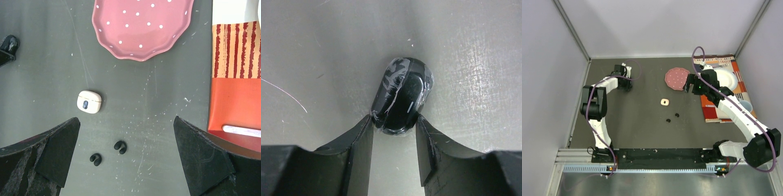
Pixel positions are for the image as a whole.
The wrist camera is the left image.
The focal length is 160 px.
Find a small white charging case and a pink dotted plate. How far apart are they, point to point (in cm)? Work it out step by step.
Small white charging case: at (88, 101), depth ≈ 33.3 cm
Pink dotted plate: at (142, 26), depth ≈ 31.2 cm
Offset across the image ≈ 18.4 cm
Depth offset = 33.3 - 31.2 = 2.1 cm
Distance = √(offset across the image² + depth offset²) = √(18.4² + 2.1²) = 18.5 cm
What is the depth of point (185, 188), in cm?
30.1
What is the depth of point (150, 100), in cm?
31.9
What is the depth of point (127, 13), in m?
0.320
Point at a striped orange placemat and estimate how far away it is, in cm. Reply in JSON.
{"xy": [234, 94], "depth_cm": 27.0}
